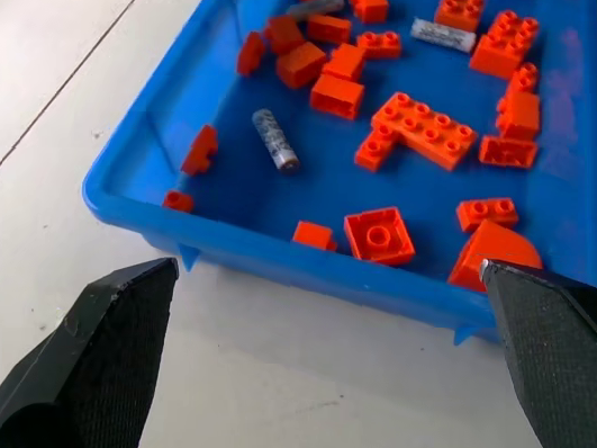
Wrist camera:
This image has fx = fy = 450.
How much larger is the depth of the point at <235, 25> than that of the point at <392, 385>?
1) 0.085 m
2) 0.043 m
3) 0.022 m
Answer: 1) 0.085 m
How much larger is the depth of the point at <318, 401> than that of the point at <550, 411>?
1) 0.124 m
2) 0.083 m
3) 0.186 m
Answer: 1) 0.124 m
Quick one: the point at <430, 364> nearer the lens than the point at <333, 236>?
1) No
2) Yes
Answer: 2) Yes
